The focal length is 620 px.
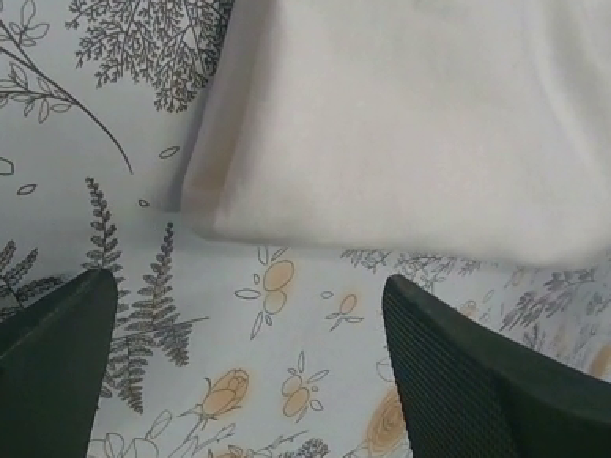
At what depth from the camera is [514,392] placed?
81mm

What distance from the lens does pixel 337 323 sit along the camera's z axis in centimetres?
23.5

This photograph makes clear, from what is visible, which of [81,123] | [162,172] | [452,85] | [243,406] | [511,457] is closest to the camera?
[511,457]

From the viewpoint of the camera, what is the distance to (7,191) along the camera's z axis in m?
0.13

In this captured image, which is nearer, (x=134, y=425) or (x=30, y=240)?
(x=30, y=240)

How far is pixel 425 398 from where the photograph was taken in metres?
0.11

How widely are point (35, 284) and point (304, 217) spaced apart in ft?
0.23

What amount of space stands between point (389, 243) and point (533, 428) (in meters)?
0.12

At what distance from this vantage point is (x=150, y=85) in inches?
5.75

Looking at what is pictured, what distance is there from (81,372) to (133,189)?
0.05 meters

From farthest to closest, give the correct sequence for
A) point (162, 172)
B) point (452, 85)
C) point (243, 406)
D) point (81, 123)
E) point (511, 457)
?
point (243, 406)
point (452, 85)
point (162, 172)
point (81, 123)
point (511, 457)

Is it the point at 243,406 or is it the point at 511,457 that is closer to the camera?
the point at 511,457

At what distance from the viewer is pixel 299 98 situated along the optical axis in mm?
149

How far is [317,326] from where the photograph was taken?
0.23 metres

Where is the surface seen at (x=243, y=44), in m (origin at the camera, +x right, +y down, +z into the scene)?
(-0.015, -0.045, 0.149)

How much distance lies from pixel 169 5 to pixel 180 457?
0.468 feet

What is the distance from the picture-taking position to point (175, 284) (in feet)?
0.57

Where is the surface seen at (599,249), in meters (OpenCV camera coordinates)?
(0.128, 0.009, 0.283)

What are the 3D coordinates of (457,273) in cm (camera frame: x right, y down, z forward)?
(6.7, 1.9, 28.3)

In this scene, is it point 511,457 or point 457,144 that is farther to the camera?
point 457,144

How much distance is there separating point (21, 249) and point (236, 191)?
5.2 cm

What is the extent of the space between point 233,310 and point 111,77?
0.09m

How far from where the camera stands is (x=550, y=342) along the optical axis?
1.301 ft
